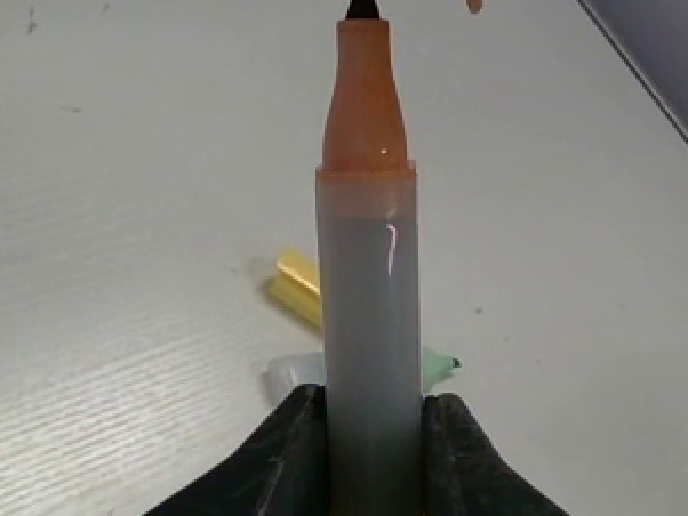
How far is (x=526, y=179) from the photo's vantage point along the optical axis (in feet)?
1.869

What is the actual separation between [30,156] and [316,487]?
346 mm

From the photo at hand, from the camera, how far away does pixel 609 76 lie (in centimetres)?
68.9

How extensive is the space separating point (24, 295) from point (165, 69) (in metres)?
0.158

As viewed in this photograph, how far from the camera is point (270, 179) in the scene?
0.468m

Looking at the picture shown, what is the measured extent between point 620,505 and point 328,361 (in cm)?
37.8

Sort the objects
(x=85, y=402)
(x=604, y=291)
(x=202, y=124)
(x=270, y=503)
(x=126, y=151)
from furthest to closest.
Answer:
(x=604, y=291), (x=202, y=124), (x=126, y=151), (x=85, y=402), (x=270, y=503)

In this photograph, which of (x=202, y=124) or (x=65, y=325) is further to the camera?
(x=202, y=124)

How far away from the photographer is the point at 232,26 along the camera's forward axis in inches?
20.39

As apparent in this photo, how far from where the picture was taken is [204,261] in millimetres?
421

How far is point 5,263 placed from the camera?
0.376 metres

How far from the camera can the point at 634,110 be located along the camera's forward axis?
0.680 metres

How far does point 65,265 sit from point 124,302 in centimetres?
2.9

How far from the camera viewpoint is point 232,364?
1.302 feet

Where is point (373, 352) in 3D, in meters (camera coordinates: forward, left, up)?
(0.121, -0.004, -0.013)

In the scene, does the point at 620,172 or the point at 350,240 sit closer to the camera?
the point at 350,240

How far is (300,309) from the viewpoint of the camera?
42.4 centimetres

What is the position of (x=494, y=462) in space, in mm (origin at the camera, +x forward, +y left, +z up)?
(104, -18, -24)

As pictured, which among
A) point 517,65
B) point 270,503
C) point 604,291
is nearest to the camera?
point 270,503

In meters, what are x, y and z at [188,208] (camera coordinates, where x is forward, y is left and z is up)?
(0.433, 0.073, 0.023)

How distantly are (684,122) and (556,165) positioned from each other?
23.3 cm

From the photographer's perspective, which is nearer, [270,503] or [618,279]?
[270,503]

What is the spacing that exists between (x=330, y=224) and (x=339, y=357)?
0.060ft
